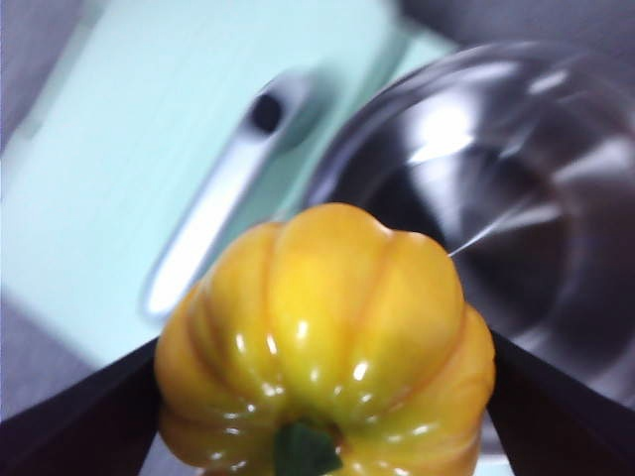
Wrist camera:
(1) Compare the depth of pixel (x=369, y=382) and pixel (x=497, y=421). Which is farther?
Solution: pixel (x=497, y=421)
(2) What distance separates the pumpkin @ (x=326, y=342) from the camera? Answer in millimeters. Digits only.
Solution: 81
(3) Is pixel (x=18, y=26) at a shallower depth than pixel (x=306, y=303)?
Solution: Nope
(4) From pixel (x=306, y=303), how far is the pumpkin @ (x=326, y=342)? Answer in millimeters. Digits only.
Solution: 8
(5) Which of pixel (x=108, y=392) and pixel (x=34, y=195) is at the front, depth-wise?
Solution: pixel (x=108, y=392)
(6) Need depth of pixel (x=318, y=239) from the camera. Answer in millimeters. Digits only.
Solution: 93
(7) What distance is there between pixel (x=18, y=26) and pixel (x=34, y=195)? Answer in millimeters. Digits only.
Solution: 121
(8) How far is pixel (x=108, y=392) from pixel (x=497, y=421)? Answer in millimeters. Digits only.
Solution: 87
